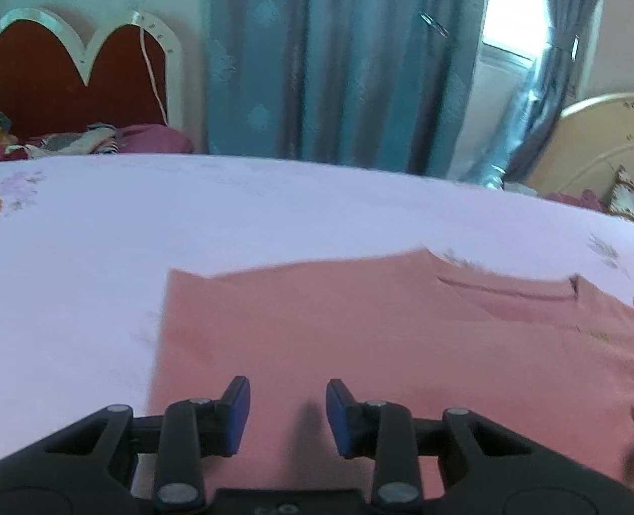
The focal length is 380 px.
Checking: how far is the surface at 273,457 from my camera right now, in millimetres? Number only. 152
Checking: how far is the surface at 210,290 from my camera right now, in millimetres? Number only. 235
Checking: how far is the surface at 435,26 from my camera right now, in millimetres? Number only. 940
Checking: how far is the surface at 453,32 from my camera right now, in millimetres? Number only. 949
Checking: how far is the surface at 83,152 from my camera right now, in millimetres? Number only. 991
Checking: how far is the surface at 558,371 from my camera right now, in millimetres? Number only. 213
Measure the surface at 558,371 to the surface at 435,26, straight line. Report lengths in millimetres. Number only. 1082
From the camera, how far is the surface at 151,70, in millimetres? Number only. 1094
